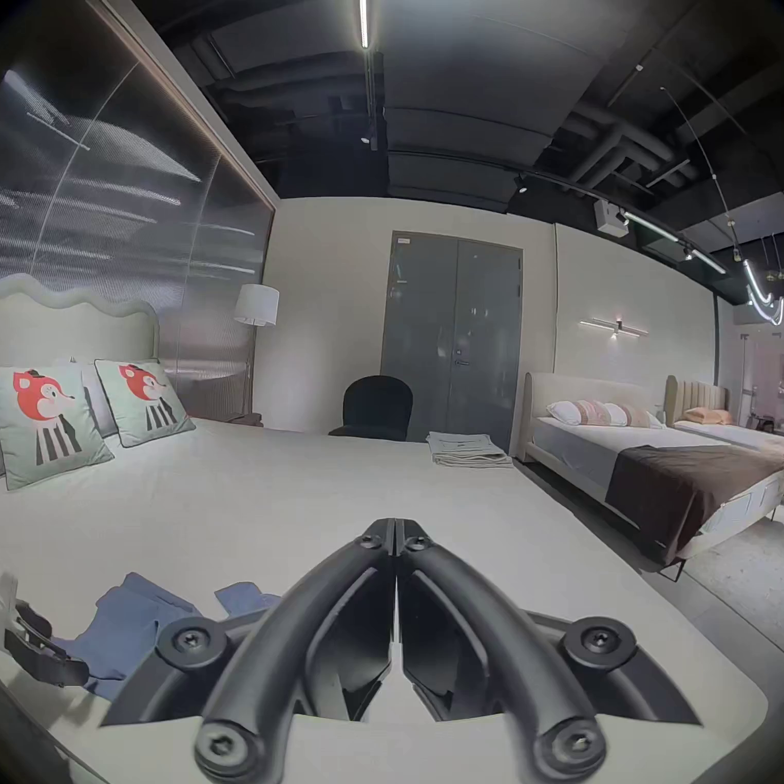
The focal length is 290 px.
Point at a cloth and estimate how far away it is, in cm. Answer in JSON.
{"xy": [449, 447], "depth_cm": 116.0}
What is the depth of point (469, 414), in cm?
295.8
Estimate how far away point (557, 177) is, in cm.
195.2
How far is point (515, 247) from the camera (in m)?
2.803
